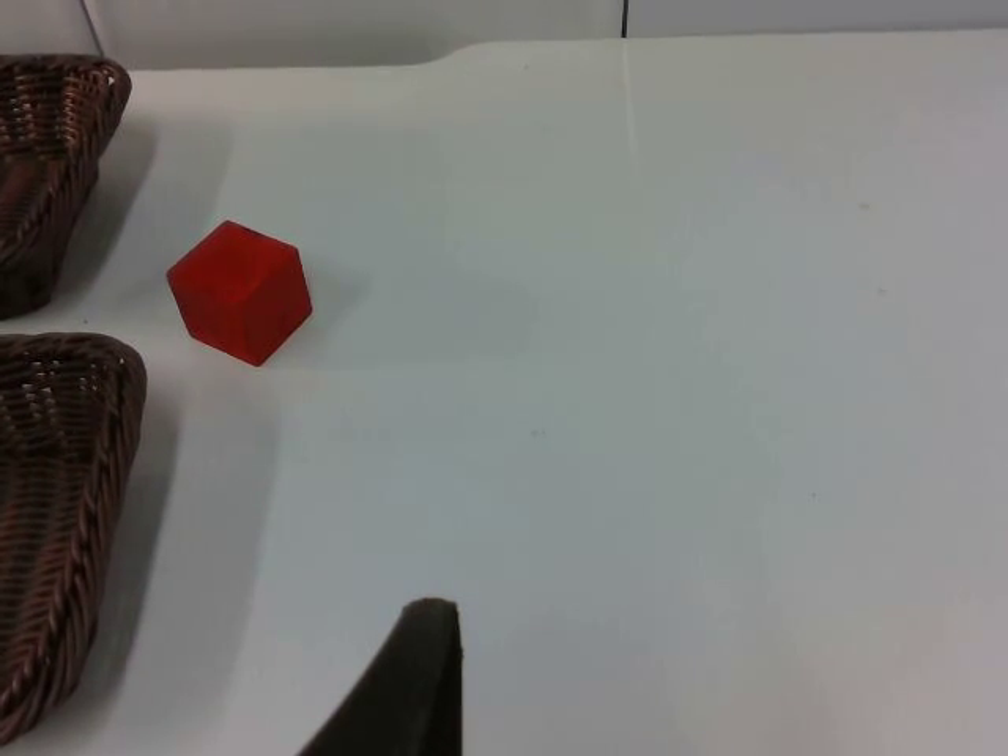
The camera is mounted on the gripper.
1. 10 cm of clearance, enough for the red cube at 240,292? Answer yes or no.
yes
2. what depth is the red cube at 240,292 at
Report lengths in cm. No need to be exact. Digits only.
49
